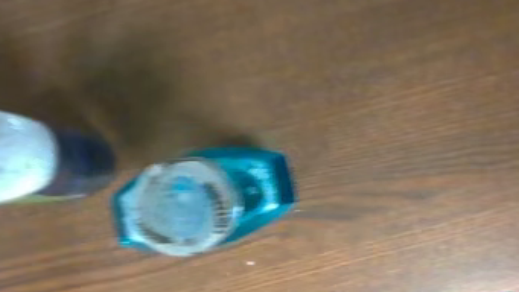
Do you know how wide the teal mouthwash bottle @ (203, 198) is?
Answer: About 3.0 cm
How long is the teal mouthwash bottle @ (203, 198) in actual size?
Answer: About 7.2 cm
